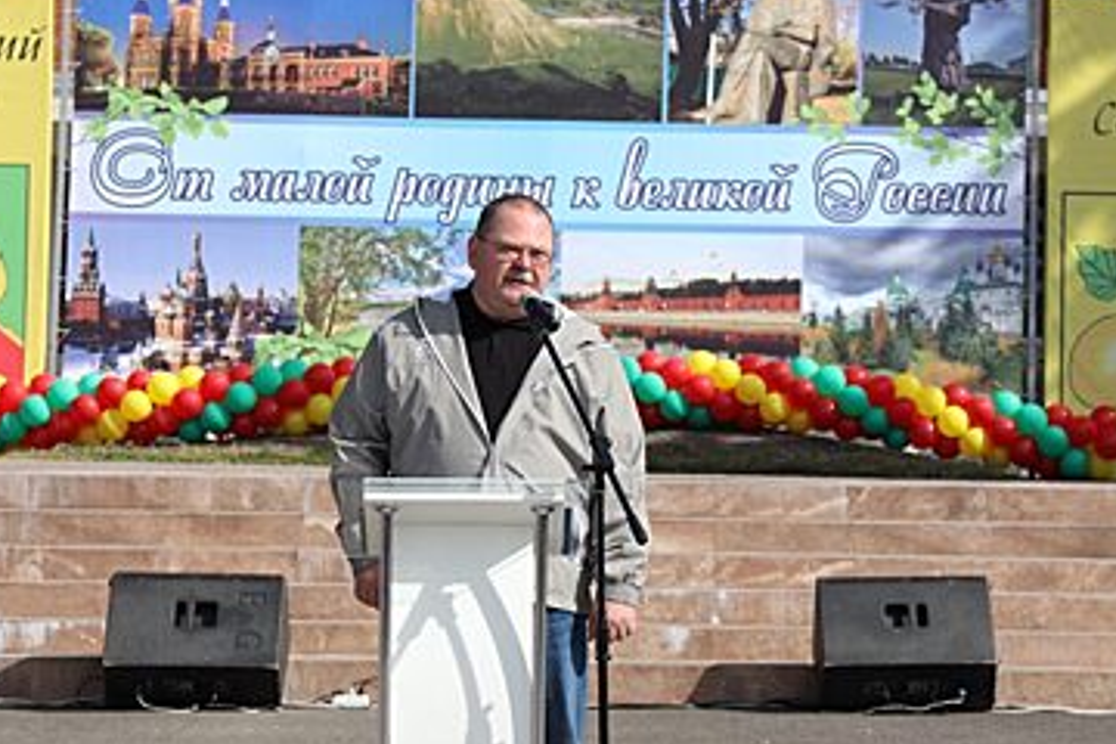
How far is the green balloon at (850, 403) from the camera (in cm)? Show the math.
Endpoints: (834, 401), (869, 401)
Actual size: about 26.5 cm
Size in the image = 869 - 834 = 35 px
Focal length: about 3320 px
Depth = focal length * actual size / size in the image = 3320 * 26.5 / 35 = 2513.7 cm
